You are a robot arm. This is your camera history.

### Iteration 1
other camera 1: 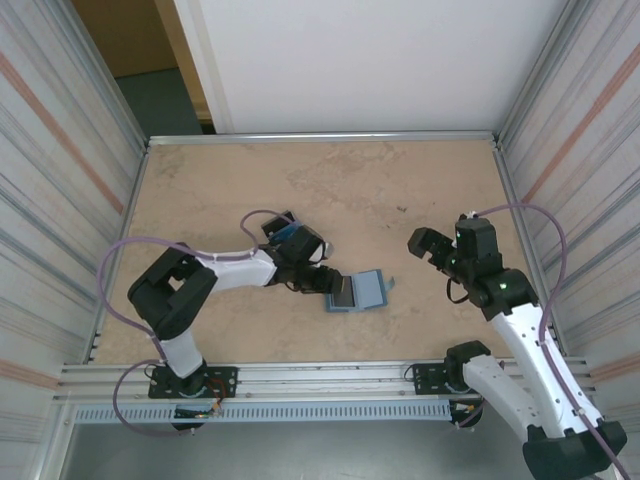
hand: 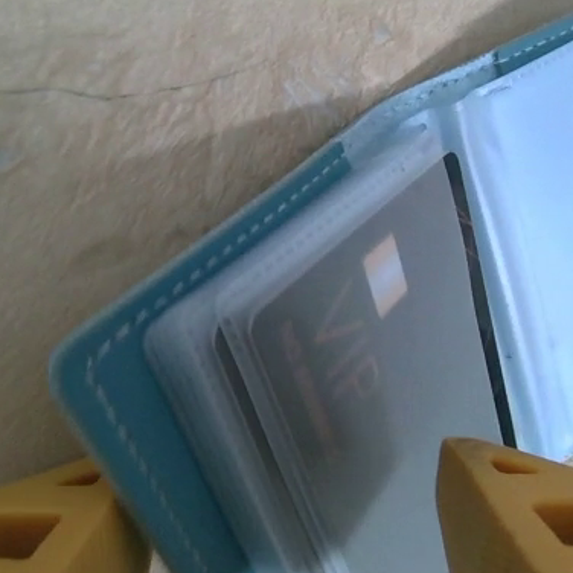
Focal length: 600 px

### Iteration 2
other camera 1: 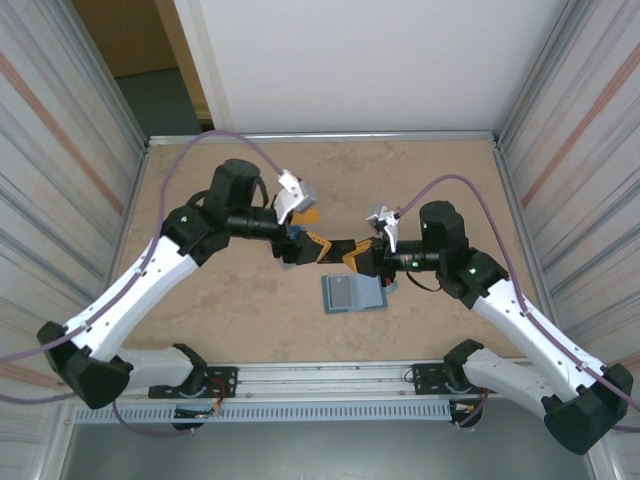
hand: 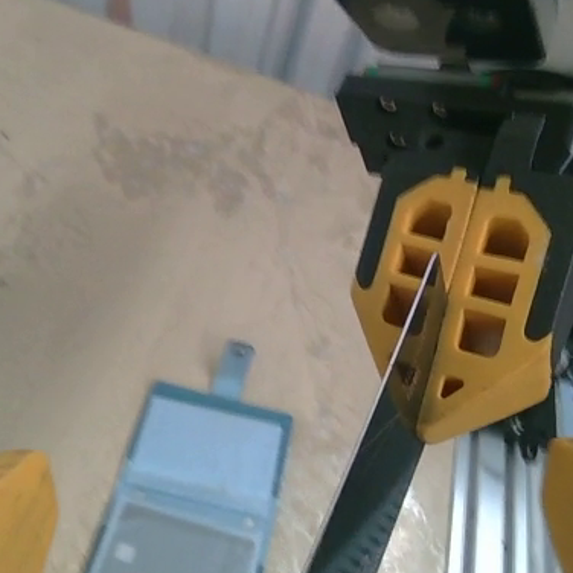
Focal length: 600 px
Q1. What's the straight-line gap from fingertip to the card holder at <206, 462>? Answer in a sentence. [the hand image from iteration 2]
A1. The fingertips are 330 mm from the card holder at <206, 462>.

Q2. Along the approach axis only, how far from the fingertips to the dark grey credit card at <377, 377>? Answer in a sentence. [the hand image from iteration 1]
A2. The dark grey credit card at <377, 377> is 8 mm ahead.

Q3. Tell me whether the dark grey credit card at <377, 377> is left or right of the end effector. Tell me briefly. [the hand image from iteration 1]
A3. Going by the photo, right.

